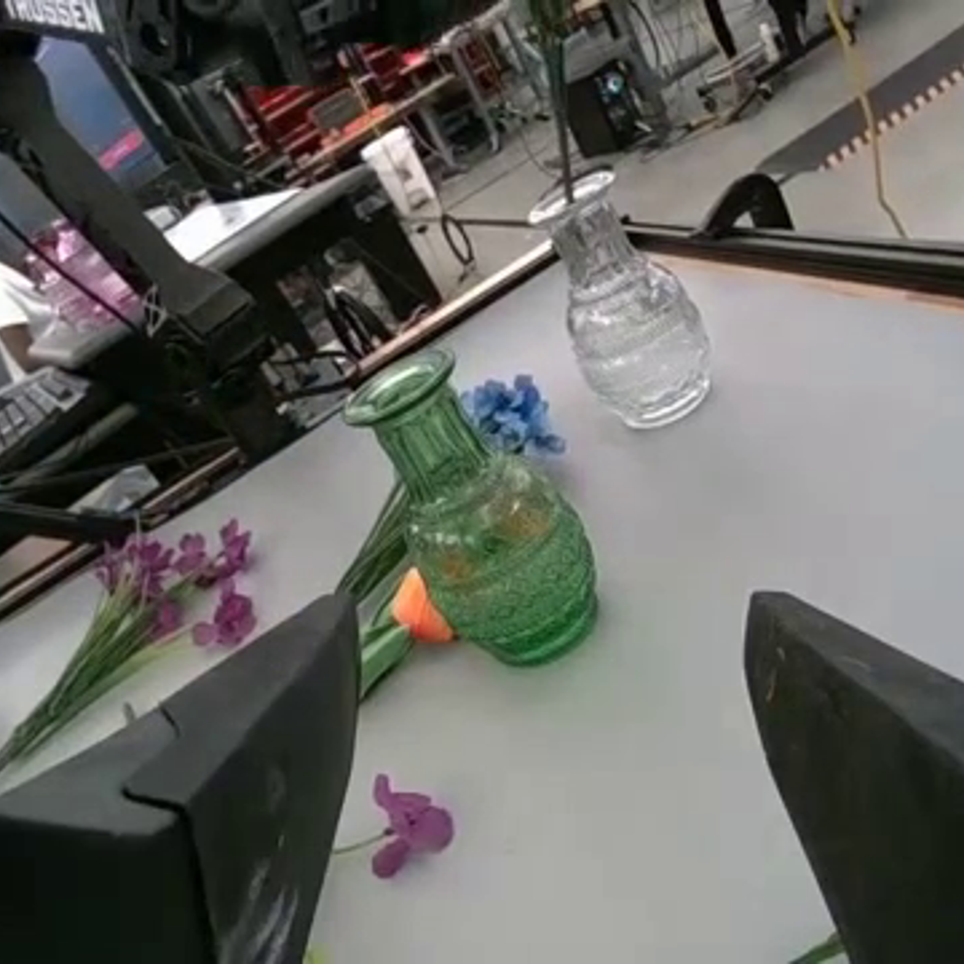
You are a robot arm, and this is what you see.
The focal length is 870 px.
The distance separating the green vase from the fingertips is 0.235 metres.
